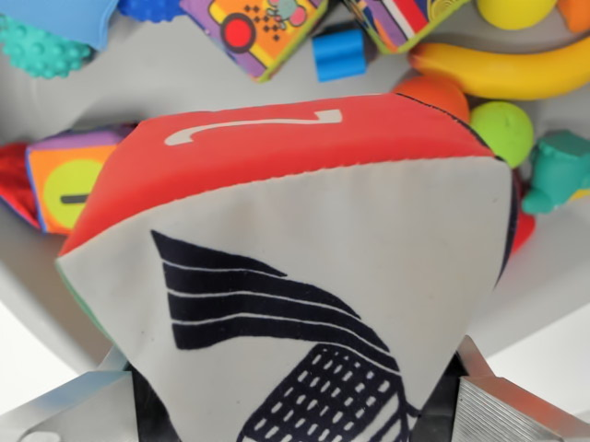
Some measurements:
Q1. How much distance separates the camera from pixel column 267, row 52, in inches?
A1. 13.3

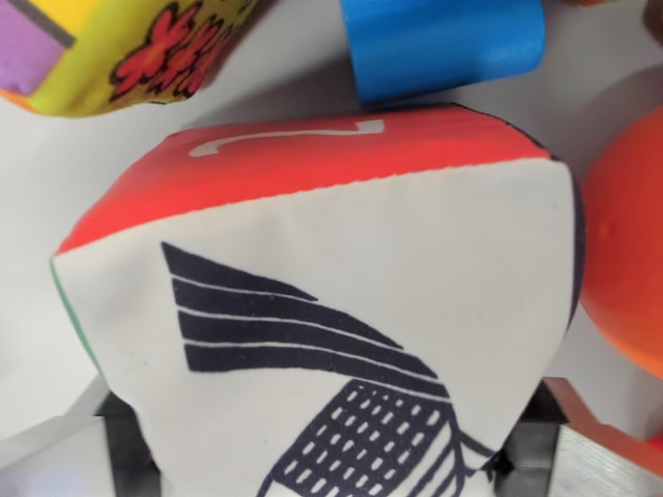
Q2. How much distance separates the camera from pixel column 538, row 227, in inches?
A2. 3.4

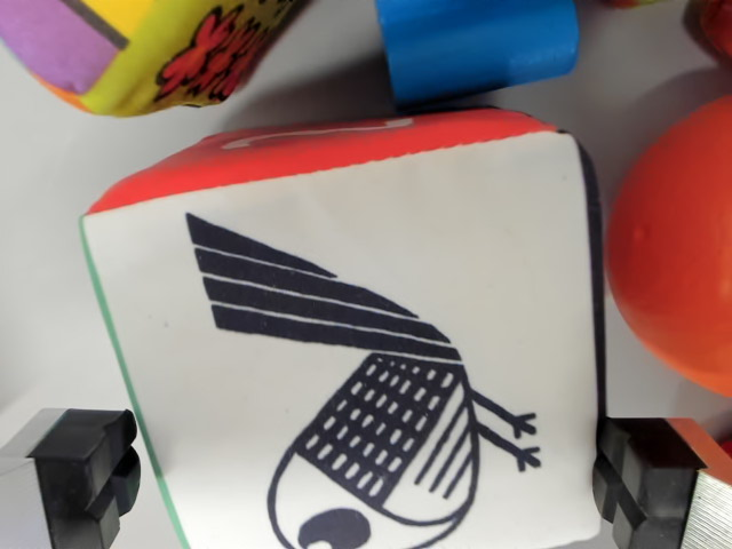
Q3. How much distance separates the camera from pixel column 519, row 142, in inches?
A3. 3.4

